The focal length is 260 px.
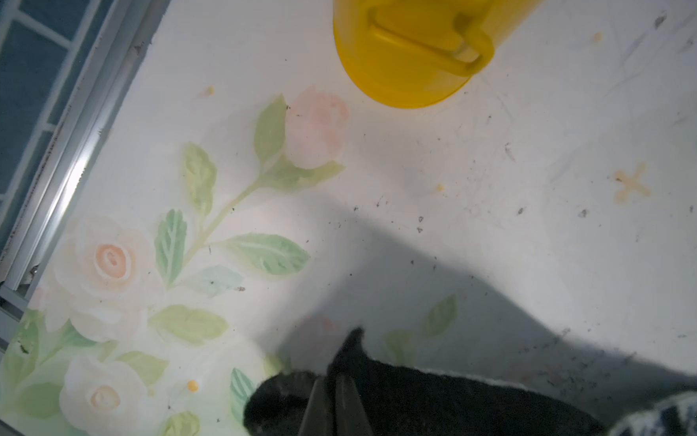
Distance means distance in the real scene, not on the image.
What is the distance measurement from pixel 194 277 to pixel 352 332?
0.371 feet

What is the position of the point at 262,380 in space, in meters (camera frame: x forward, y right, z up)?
(0.177, -0.061, -0.106)

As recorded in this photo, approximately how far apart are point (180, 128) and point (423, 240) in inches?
6.73

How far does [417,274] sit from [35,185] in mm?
267

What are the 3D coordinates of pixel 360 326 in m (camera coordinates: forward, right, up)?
(0.175, 0.008, -0.068)

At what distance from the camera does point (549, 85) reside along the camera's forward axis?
0.167 meters

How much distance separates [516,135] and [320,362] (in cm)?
18.3

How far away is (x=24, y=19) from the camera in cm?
17.2

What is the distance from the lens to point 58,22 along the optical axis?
0.580 ft

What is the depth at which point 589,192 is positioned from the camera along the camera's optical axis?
17.0 centimetres

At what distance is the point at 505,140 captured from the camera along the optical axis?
0.168m

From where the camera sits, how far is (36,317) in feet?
0.575

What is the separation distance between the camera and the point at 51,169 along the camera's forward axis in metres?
0.173

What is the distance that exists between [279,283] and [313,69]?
0.424 ft

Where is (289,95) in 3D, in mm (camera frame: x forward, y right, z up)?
(167, -37, 71)

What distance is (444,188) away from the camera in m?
0.170

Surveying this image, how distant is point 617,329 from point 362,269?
16.6cm

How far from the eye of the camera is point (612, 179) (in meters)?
0.170
